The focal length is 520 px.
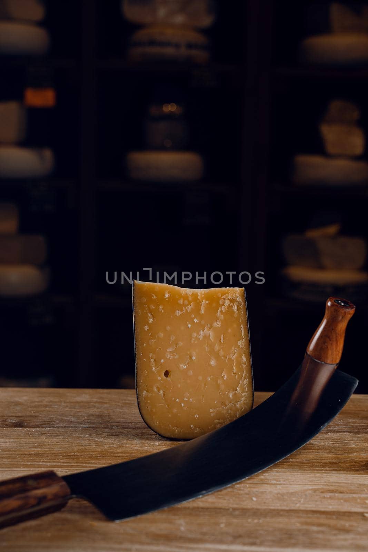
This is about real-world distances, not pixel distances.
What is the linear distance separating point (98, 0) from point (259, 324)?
3.69 ft

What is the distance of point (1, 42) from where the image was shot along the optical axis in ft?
5.07

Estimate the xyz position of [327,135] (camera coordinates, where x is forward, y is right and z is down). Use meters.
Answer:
(1.57, 0.43, -0.43)

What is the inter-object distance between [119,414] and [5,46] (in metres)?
1.33

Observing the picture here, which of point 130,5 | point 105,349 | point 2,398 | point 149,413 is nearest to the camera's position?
point 149,413

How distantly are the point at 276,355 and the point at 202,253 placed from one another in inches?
17.2

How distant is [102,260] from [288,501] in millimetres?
1399

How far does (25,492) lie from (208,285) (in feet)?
4.19

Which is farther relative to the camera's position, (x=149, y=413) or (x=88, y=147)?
(x=88, y=147)

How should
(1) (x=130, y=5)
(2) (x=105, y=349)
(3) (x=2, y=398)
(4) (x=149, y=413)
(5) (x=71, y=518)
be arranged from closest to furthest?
(5) (x=71, y=518) → (4) (x=149, y=413) → (3) (x=2, y=398) → (1) (x=130, y=5) → (2) (x=105, y=349)

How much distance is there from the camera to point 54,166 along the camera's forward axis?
5.50 ft

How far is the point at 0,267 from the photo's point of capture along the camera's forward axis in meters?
1.59

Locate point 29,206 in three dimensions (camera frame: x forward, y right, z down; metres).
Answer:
(1.73, -0.52, -0.23)

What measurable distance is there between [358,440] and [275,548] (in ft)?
0.75

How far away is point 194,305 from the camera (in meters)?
0.58

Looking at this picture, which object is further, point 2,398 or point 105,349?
point 105,349

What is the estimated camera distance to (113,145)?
5.90ft

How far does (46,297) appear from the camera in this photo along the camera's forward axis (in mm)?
1634

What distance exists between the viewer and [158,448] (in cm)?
55

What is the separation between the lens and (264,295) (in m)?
1.70

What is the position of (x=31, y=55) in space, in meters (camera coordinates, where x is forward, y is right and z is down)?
(1.57, -0.46, -0.67)

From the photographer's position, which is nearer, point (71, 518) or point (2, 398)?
point (71, 518)

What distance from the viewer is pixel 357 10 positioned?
1548mm
